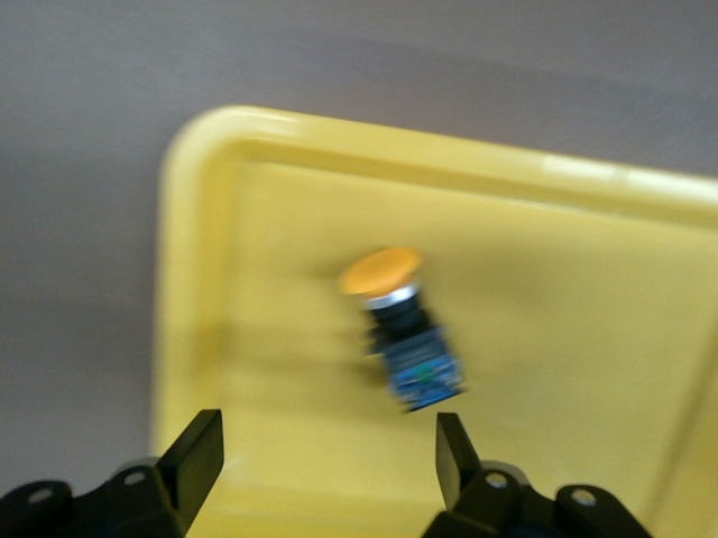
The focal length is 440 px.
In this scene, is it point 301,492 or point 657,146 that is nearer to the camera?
point 657,146

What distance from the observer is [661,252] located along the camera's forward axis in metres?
0.233

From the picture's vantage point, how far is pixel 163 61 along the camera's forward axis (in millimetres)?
203

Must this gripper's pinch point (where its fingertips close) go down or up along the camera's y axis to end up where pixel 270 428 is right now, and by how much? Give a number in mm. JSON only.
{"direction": "down", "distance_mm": 33}

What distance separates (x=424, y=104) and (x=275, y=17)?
8.0 cm

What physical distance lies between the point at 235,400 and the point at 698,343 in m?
0.269

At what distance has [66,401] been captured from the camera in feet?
0.816

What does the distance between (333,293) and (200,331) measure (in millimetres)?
70

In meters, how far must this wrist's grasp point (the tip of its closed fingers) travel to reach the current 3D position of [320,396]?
0.088

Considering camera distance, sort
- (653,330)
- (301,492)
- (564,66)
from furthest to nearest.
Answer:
1. (301,492)
2. (653,330)
3. (564,66)

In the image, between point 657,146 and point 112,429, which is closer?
point 657,146

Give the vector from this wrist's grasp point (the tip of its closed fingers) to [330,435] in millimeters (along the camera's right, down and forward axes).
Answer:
(-8, 38, 93)

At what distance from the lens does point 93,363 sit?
243mm

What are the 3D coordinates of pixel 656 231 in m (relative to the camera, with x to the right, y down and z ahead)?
(0.157, -0.021, 0.229)

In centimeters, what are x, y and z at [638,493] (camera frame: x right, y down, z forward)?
(17.7, 14.3, 27.5)

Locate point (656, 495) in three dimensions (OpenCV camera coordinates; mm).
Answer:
(189, 145, 276)

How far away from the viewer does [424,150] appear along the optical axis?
0.195 metres

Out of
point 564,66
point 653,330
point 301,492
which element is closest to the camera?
point 564,66

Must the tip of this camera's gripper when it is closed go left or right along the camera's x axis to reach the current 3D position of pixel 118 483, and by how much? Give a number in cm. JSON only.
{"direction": "left", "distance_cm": 5.0}

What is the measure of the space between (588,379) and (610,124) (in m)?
0.142

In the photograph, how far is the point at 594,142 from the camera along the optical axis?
21.6 centimetres

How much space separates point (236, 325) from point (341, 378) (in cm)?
6.6

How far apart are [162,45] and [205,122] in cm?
5.3

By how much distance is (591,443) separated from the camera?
0.264m

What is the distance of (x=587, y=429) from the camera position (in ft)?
0.858

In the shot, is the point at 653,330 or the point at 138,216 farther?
the point at 653,330

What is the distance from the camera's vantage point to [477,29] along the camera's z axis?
0.663 ft
